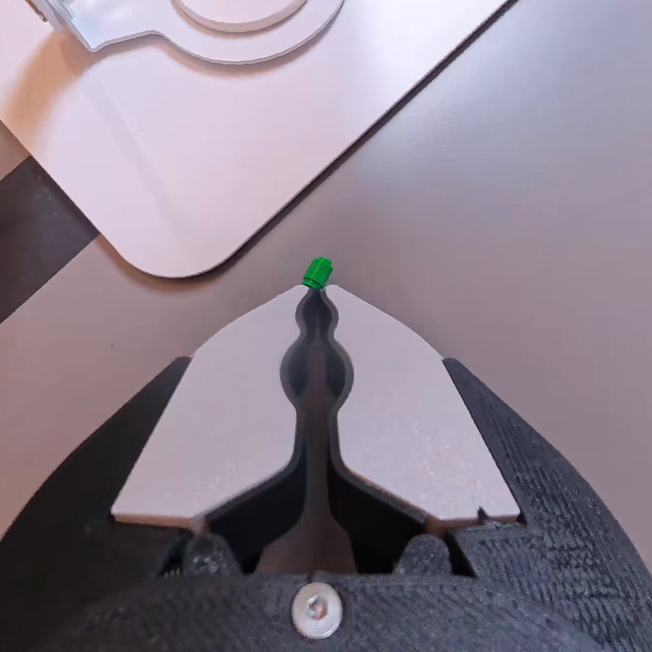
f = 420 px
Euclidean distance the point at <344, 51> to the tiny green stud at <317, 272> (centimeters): 9
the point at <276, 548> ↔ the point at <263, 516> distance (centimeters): 9
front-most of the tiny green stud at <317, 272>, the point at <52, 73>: tiny green stud at <317, 272>
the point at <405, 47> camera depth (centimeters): 16
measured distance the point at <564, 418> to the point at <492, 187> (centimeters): 9
